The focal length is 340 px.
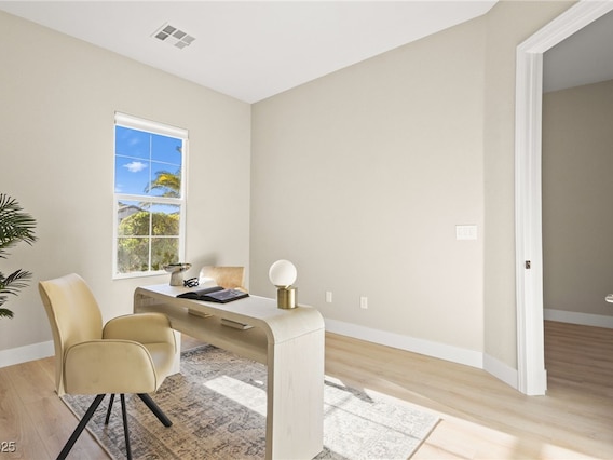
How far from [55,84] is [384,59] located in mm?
3033

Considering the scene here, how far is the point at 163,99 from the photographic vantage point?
3687 mm

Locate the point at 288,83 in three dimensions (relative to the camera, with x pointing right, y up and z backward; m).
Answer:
(-0.21, 1.75, -4.06)

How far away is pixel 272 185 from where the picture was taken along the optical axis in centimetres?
438

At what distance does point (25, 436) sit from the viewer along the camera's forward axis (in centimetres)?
179

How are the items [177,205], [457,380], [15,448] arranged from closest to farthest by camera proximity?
[15,448] → [457,380] → [177,205]

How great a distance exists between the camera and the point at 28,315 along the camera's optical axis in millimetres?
2805

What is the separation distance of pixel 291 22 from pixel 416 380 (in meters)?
3.04

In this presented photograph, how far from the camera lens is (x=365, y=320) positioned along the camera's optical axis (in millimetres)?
3487

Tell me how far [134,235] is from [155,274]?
18.5 inches

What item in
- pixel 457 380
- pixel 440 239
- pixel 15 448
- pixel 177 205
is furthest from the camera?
pixel 177 205

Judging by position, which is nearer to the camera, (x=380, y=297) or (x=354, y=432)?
(x=354, y=432)

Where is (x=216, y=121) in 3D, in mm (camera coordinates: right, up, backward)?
(-1126, 1353, -4225)

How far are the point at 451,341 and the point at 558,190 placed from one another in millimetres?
2739

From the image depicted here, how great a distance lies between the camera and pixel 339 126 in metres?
3.73

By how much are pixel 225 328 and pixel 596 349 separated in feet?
11.5

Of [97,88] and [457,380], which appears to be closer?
[457,380]

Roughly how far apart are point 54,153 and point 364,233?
2.94m

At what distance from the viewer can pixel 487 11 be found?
2.75m

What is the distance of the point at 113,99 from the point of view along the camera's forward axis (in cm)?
330

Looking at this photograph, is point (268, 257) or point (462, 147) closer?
point (462, 147)

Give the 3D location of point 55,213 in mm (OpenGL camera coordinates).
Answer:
(-2196, 146, -2934)

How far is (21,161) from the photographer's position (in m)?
2.76
